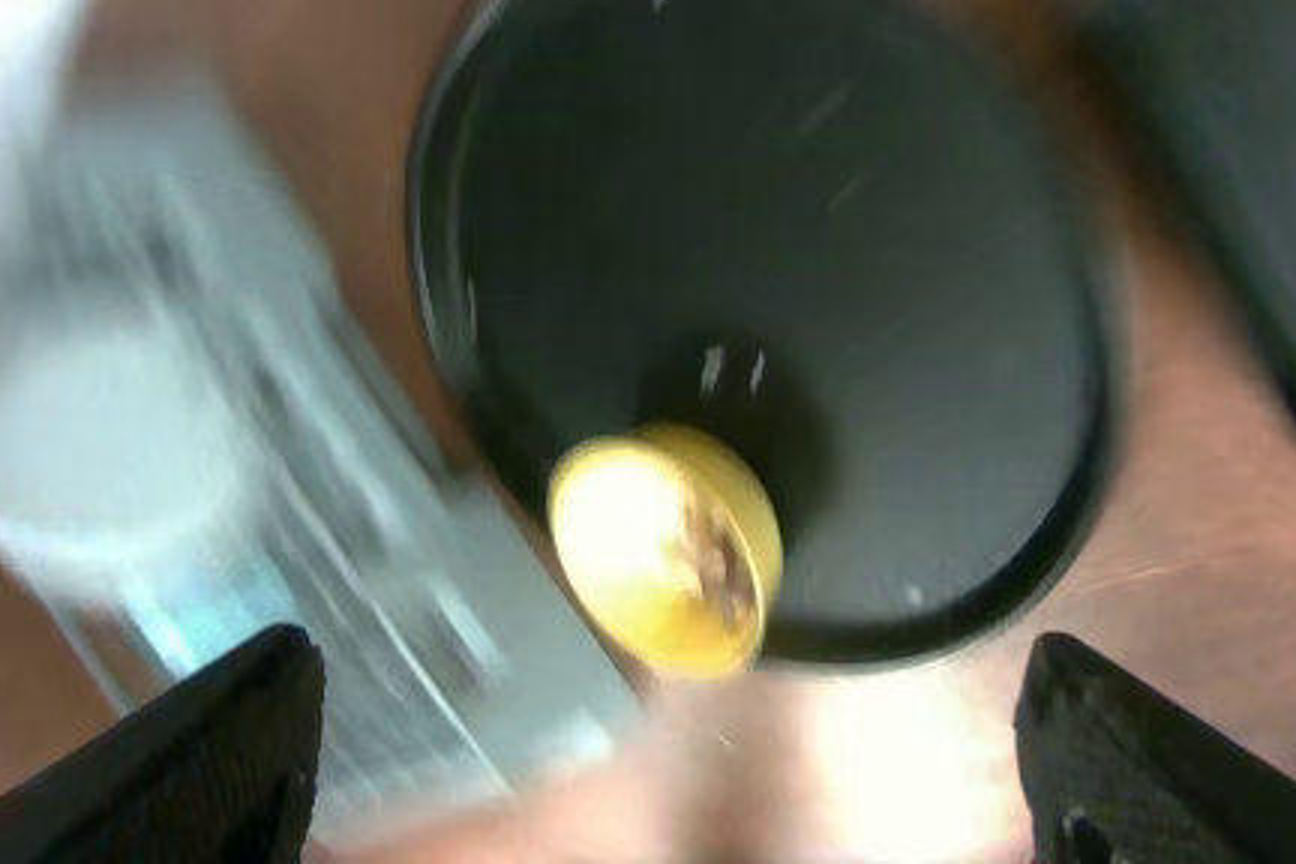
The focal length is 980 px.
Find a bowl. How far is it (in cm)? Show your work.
Position in the image: (664, 553)
Endpoints: (664, 424), (664, 679)
Span in pixels = 679 - 424 = 255 px
True span ≈ 13.4 cm
Distance from the camera = focal length · true span / span in pixels = 980 · 13.4 / 255 = 51.5 cm
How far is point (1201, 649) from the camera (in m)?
0.388
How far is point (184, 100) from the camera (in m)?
0.606
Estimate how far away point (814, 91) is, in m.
0.390
